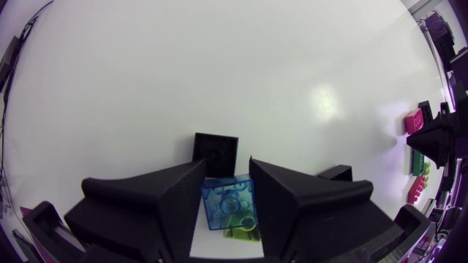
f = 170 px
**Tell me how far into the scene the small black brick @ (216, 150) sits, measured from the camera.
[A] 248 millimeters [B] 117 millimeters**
[B]

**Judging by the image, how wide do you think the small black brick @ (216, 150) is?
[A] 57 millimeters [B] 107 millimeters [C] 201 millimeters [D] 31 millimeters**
[D]

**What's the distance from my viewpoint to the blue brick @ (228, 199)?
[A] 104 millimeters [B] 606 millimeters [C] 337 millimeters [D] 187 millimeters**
[A]

